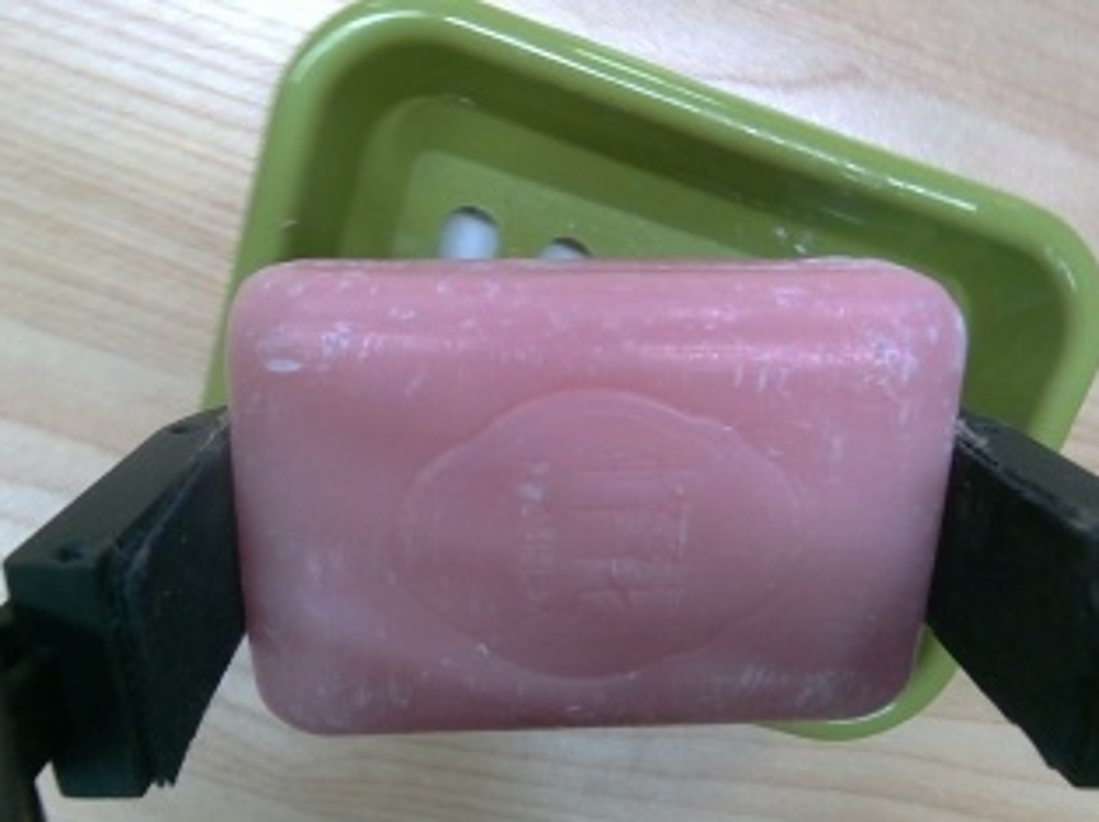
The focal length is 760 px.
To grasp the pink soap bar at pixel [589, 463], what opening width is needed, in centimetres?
5 centimetres
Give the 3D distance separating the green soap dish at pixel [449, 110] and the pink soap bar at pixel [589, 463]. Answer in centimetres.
8 centimetres
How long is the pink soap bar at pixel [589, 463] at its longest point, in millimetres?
67 millimetres
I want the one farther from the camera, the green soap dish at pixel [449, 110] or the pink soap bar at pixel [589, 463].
The green soap dish
